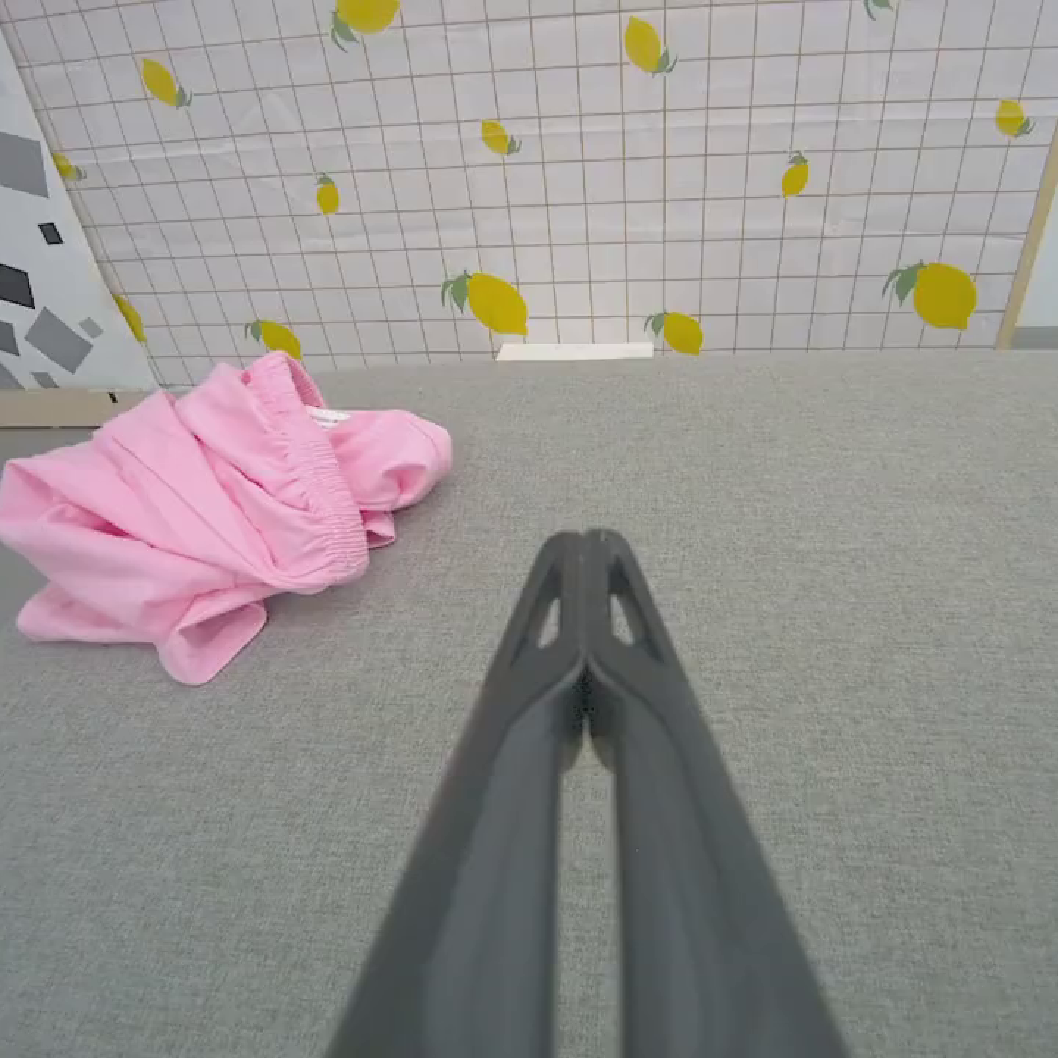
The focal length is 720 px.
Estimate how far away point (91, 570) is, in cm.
30.0
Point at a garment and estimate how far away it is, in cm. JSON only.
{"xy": [222, 504], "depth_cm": 30.2}
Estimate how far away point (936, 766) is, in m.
0.231
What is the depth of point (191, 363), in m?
1.122
